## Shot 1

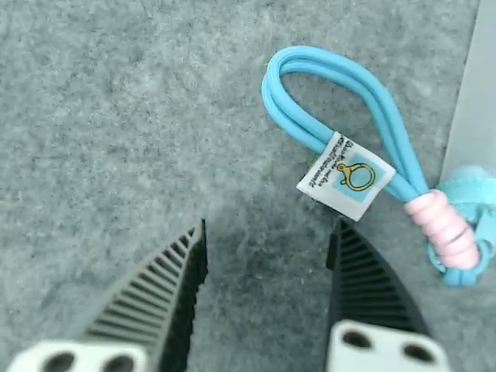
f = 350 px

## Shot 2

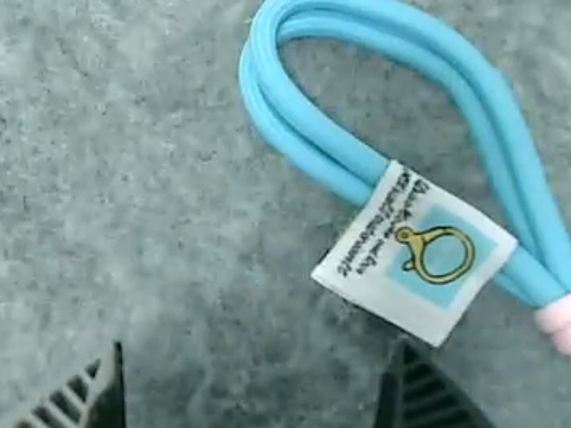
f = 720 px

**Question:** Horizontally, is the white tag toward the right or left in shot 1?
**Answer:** right

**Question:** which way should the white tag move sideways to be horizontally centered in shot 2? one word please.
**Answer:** left

